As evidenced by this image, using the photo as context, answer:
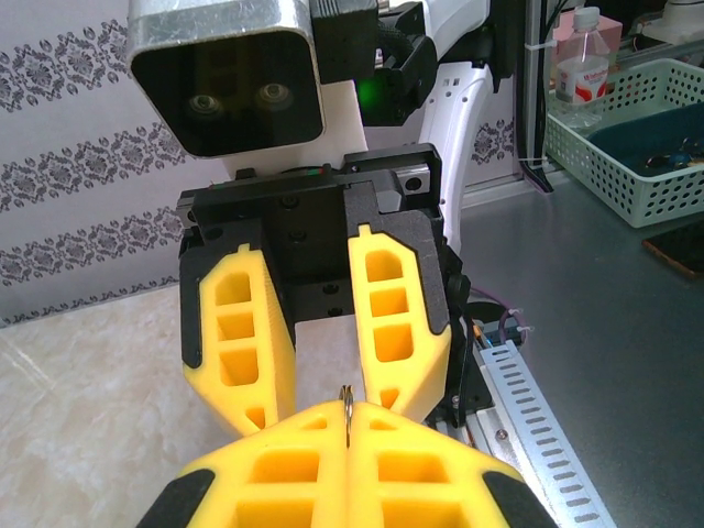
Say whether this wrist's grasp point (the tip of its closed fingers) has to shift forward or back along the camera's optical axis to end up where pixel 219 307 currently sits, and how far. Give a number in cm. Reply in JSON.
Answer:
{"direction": "forward", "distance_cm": 3.4}

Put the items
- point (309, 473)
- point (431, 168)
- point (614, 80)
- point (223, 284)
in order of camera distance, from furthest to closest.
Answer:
1. point (614, 80)
2. point (431, 168)
3. point (223, 284)
4. point (309, 473)

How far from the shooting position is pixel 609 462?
0.367 m

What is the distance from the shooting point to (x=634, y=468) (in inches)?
14.18

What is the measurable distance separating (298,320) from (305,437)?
0.360 feet

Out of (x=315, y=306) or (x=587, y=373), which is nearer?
(x=315, y=306)

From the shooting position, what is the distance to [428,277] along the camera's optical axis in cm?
12.7

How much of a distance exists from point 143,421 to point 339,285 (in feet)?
1.490

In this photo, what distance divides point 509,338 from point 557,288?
0.322 ft

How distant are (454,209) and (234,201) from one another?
301mm

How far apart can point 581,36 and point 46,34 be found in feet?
2.380

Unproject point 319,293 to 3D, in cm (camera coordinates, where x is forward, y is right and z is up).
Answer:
(17.5, -1.0, -1.0)

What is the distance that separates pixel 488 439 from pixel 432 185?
33.0 centimetres

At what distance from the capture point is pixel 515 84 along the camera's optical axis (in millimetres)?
643

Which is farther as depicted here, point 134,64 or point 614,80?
point 614,80

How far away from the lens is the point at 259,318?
125 millimetres

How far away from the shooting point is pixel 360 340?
0.120 meters

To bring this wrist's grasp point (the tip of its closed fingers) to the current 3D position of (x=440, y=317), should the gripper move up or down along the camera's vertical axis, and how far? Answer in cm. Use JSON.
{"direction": "up", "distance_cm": 2.0}

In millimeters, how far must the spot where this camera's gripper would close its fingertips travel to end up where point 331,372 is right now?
426

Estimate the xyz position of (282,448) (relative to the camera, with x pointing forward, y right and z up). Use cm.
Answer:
(7.3, -1.1, -3.0)

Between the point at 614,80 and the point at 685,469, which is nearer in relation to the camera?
the point at 685,469

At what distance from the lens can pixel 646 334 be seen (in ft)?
1.481

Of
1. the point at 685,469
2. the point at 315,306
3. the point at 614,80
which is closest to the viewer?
the point at 315,306

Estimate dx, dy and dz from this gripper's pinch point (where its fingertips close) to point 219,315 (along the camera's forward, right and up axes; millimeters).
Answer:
(32, -37, 20)

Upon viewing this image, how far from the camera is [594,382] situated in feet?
1.396

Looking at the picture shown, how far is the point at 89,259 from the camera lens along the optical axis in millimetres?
758

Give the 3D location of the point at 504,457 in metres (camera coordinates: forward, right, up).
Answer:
(0.391, 0.145, -0.172)
